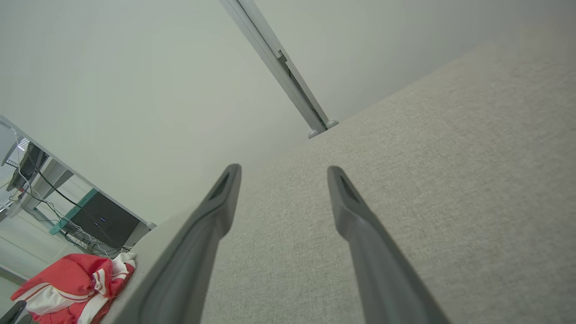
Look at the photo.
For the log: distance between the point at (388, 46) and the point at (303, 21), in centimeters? Just about 23.2 centimeters.
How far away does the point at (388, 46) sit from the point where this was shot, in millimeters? Roughly 577 millimeters.
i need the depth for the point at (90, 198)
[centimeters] I'd say 171.3 centimeters.
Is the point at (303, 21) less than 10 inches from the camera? no
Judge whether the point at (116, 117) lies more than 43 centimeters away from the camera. yes
